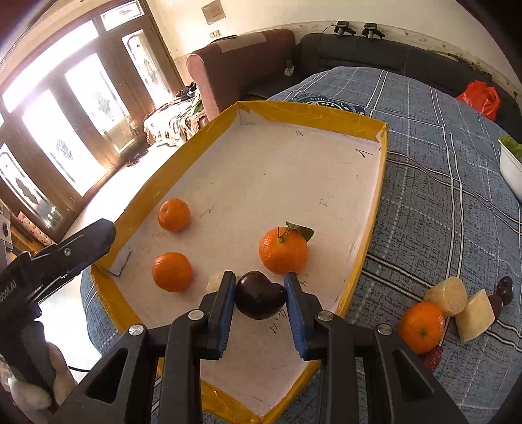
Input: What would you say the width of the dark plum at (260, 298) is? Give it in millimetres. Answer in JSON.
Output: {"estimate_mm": 28}
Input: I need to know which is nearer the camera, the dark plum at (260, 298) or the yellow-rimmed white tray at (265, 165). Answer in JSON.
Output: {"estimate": "dark plum"}
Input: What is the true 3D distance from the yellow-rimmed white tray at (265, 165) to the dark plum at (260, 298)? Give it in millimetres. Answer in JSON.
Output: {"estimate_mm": 172}
